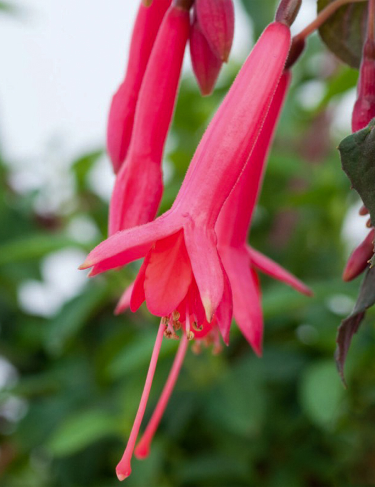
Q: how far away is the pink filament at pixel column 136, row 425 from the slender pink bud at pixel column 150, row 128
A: They're about 59mm apart.
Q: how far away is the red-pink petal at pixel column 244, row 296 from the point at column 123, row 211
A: They're about 27mm apart.
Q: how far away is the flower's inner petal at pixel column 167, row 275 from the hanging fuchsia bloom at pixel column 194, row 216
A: They're about 12mm apart.
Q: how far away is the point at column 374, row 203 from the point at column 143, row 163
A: They're about 48mm apart.
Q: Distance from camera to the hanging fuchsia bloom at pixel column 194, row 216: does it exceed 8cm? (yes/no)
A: yes
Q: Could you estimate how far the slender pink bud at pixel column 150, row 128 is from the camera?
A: Looks like 204mm.
